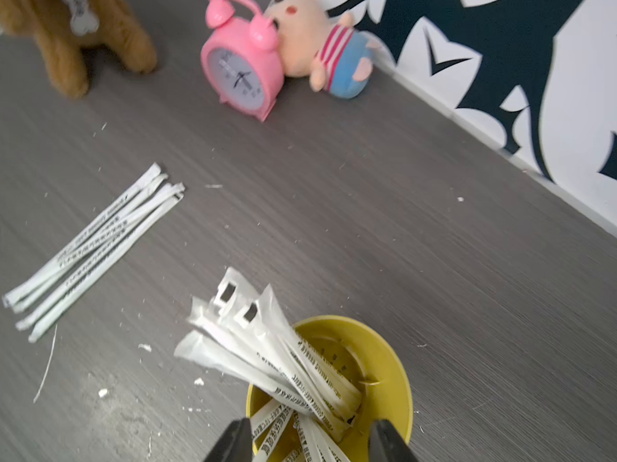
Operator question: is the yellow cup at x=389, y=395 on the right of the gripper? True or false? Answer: true
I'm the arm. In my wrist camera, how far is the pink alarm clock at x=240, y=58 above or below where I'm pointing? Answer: up 134 millimetres
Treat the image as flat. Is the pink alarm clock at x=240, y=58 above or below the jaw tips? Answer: above
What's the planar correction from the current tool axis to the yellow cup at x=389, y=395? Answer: right 57 millimetres; down 107 millimetres
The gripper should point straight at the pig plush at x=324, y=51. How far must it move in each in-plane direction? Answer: right 8 millimetres; up 146 millimetres
